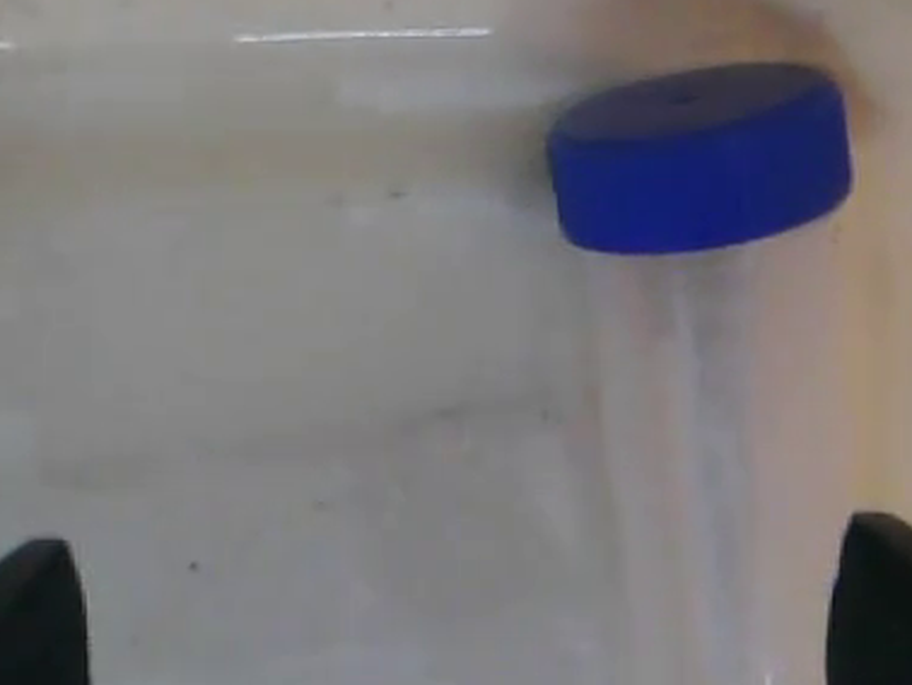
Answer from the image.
A gripper closing on the blue cap at (703, 157) needs an opening of about 3 centimetres.
Measured from the camera, the blue cap at (703, 157) is 12 centimetres away.
